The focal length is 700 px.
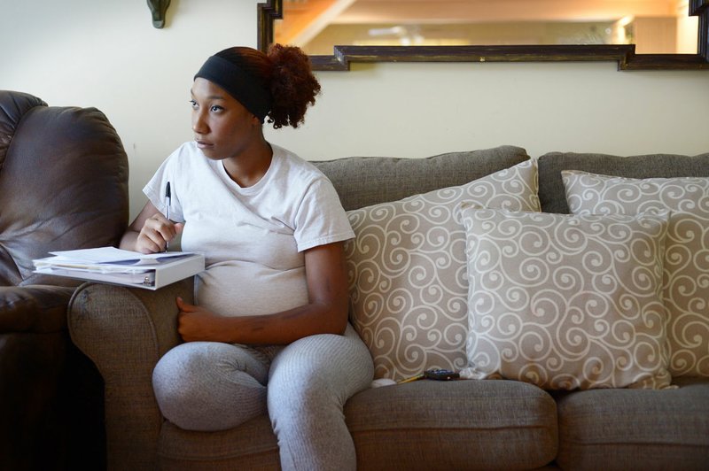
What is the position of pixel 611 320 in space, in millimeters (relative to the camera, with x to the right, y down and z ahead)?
(568, 189, 1554)

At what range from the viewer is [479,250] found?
1655 mm

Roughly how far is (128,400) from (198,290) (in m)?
0.35

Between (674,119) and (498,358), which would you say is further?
(674,119)

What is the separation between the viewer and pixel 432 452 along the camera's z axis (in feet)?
4.34

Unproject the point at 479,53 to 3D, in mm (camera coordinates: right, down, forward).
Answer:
(393, -575, 2215)

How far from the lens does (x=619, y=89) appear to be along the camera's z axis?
7.35 ft

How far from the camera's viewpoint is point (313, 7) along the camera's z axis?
2.24 meters

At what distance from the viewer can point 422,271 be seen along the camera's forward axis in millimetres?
1715

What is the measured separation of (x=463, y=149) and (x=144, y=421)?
1.36 meters

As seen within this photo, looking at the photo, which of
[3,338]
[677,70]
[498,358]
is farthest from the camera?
[677,70]

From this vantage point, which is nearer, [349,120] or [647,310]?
[647,310]

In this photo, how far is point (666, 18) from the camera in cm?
219

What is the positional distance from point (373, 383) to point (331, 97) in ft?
3.48

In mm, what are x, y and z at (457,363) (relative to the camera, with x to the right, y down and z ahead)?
(244, 303, 1659)

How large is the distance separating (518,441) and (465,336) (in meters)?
0.38

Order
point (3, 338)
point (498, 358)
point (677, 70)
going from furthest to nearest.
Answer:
point (677, 70) > point (498, 358) > point (3, 338)

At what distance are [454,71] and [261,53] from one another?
0.78 m

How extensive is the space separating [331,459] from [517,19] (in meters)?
1.56

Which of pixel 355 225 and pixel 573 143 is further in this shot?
pixel 573 143

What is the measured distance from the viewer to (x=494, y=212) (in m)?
1.72

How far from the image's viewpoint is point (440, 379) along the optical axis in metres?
1.53

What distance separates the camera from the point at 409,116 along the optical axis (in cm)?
229
